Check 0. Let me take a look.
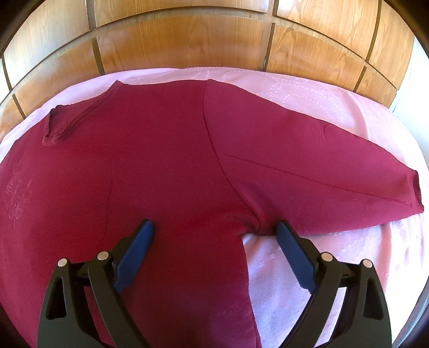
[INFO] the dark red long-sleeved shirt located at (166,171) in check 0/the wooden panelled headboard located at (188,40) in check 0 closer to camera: The dark red long-sleeved shirt.
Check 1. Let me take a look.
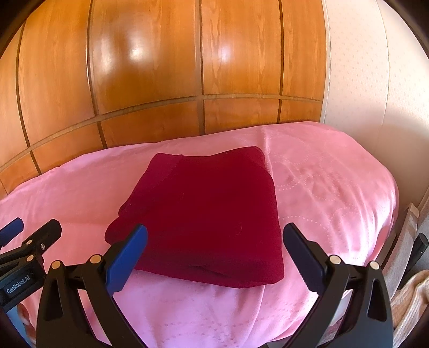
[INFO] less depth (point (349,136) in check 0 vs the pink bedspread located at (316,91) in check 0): Point (349,136) in check 0.
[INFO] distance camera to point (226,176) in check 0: 13.2 centimetres.
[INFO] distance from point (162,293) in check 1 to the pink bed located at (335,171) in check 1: 44.6 centimetres.
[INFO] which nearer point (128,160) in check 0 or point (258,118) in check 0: Point (128,160) in check 0.
